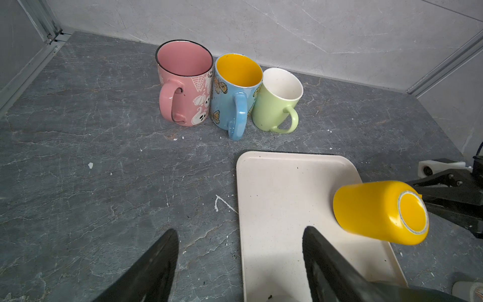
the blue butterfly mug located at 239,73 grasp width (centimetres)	7.6
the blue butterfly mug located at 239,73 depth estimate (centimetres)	32.8
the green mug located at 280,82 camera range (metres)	0.350
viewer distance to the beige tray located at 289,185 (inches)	12.7
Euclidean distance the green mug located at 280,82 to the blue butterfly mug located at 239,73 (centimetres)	8.9
